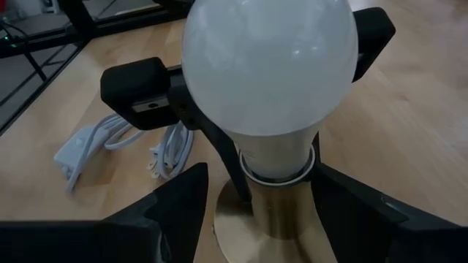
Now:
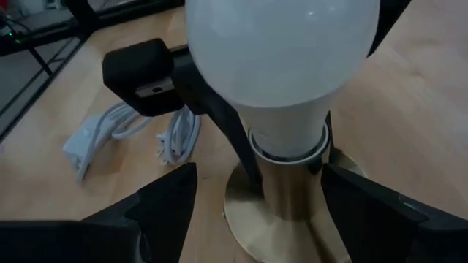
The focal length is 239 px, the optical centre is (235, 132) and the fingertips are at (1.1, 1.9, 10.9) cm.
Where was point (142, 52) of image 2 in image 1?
[141, 70]
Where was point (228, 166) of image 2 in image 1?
[219, 180]
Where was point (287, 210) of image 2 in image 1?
[276, 227]
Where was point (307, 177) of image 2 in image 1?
[295, 197]
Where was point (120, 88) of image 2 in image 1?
[116, 102]
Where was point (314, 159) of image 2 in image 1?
[301, 181]
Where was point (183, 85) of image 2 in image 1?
[178, 104]
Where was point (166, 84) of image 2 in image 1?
[161, 100]
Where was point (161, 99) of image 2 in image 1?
[156, 114]
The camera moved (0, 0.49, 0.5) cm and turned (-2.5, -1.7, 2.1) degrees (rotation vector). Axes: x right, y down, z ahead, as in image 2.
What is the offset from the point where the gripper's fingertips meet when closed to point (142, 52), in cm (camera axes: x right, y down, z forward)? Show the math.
In image 1: (141, 70)
Lens distortion: small, but the point shifts too little to triangulate reliably
Estimated depth ~ 14.0 cm
Right of the camera = (x - centre x) * depth / focal length = (142 - 235) * 14.0 / 239 = -5.4 cm
Down from the camera = (y - centre y) * depth / focal length = (52 - 132) * 14.0 / 239 = -4.7 cm
From the fingertips = (right, down, depth) - fingertips = (-5.4, -4.7, 14.0) - (1.1, 1.9, 10.9) = (-6.5, -6.6, 3.1) cm
Between the fingers? no
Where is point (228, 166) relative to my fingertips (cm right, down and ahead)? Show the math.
In image 1: (219, 180)
Lens distortion: small
Corrected for the turn = (219, 180) rotated by (2.5, 1.7, -2.1) degrees = (228, 170)
Parallax in y = 170 - 166 = 4 px, too small to triangulate
Estimated depth ~ 20.5 cm
Right of the camera = (x - centre x) * depth / focal length = (228 - 235) * 20.5 / 239 = -0.6 cm
Down from the camera = (y - centre y) * depth / focal length = (166 - 132) * 20.5 / 239 = 2.9 cm
From the fingertips = (right, down, depth) - fingertips = (-0.6, 2.9, 20.5) - (1.1, 1.9, 10.9) = (-1.7, 1.0, 9.6) cm
Between the fingers? no
